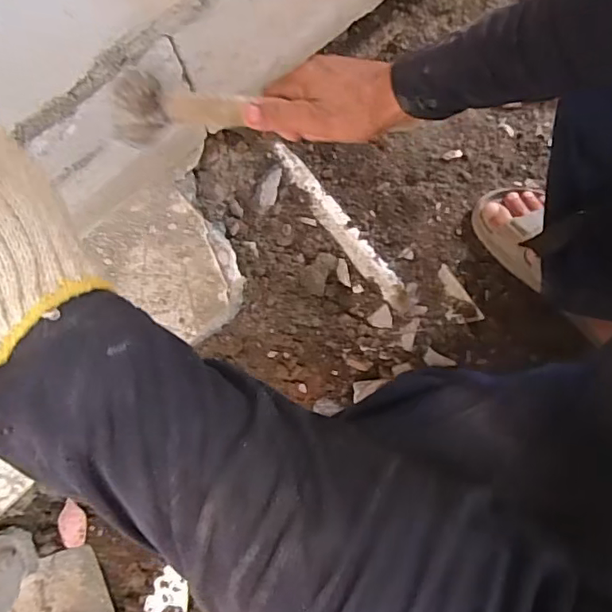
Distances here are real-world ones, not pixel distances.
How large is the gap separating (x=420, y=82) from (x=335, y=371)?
41.1 centimetres

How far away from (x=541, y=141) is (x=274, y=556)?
76.4 cm

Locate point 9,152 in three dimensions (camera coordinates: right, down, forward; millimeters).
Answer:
(-113, -59, 206)

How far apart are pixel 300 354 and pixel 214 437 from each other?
54.6cm

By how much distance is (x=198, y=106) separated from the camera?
1.462ft

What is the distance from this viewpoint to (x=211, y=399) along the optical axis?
0.621ft

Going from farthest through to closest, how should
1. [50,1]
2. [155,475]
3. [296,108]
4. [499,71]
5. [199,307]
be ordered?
[199,307]
[296,108]
[499,71]
[50,1]
[155,475]

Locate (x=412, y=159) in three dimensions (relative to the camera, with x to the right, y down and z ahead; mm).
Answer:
(147, -202, 742)

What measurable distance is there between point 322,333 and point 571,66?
0.442 m

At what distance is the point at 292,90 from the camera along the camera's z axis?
0.456 meters

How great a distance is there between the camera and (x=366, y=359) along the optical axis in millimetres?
711

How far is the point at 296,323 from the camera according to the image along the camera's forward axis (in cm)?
73.1

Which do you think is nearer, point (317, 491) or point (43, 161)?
point (317, 491)

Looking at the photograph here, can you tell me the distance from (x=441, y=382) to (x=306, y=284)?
1.350 feet

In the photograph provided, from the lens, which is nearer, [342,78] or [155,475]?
[155,475]

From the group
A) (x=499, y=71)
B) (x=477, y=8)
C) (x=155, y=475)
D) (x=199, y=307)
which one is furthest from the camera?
(x=477, y=8)

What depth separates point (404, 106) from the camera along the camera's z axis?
436 mm

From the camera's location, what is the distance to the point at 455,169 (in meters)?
0.738

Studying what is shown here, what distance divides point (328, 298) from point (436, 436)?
467 mm

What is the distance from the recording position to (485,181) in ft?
2.410

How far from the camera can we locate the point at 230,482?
0.174m

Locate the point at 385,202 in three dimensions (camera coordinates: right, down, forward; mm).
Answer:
(107, -140, 725)

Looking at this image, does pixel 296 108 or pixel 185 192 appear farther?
pixel 185 192
